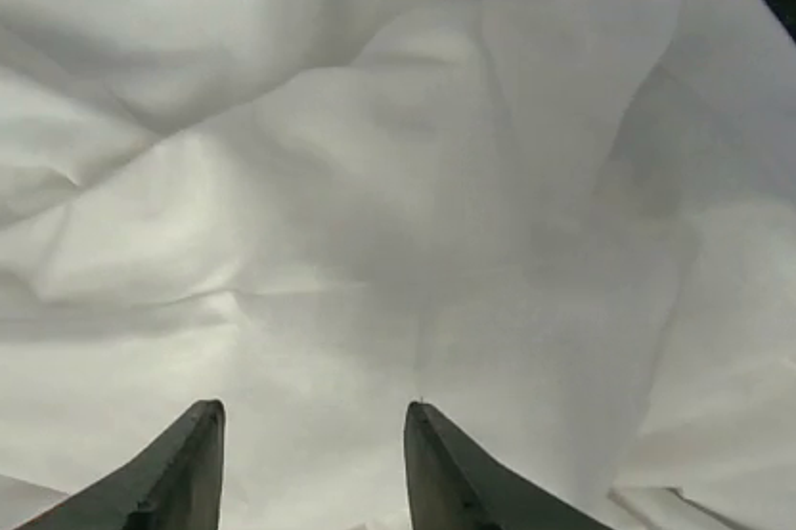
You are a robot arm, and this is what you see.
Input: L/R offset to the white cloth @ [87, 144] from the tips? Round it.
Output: From here, 7 centimeters to the left.
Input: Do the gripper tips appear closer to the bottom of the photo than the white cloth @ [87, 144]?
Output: Yes.
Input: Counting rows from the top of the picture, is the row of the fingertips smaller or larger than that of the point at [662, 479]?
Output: The row number is smaller for the fingertips.
